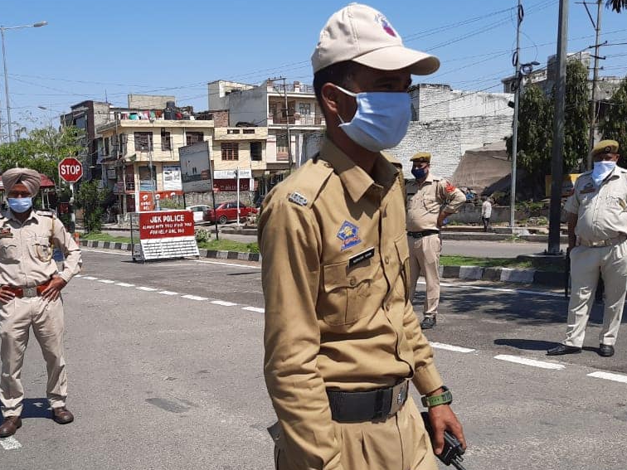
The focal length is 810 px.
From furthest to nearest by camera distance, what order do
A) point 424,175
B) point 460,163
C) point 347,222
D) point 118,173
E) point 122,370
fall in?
1. point 118,173
2. point 460,163
3. point 424,175
4. point 122,370
5. point 347,222

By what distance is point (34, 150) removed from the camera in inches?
1897

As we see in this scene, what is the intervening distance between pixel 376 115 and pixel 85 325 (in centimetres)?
927

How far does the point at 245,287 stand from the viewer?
1444cm

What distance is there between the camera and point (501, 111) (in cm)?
5920

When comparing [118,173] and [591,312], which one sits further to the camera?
[118,173]

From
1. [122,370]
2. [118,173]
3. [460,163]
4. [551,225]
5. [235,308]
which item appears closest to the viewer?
[122,370]

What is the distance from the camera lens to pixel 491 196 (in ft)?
135

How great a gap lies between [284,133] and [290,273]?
6710 centimetres

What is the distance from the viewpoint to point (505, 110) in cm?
5889

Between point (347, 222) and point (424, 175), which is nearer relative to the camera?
point (347, 222)

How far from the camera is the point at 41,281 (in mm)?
5835

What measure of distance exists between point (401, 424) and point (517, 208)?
36191 millimetres

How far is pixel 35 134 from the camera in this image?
162 feet

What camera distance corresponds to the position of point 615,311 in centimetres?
751

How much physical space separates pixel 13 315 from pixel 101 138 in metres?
69.2

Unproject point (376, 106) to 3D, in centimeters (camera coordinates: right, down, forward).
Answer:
(16, -33, 215)

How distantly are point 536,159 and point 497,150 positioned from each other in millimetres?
4954

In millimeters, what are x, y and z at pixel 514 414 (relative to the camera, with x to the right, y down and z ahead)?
(1425, 1278, 5714)

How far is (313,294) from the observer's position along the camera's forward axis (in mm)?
2006

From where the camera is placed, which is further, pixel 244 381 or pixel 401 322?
pixel 244 381

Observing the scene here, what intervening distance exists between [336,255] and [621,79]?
41.3 meters

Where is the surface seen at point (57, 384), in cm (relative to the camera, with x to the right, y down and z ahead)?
(-195, 113, 600)
